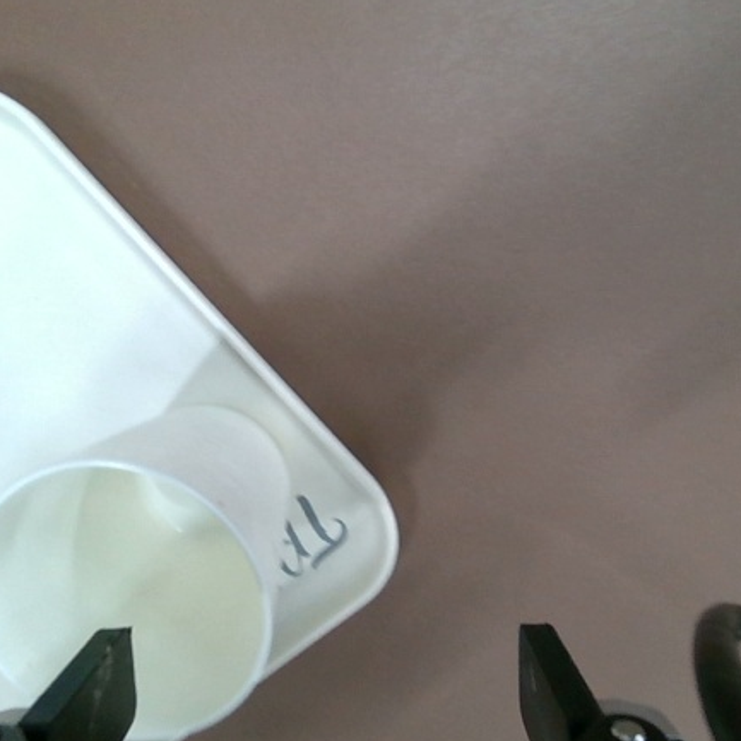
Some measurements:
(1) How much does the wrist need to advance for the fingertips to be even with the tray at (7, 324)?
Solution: About 6.7 cm along the axis.
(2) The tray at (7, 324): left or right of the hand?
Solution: That's left.
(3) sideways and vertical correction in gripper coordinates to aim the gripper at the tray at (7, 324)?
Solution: The gripper should go 11.0 cm to the left and 7.7 cm up.
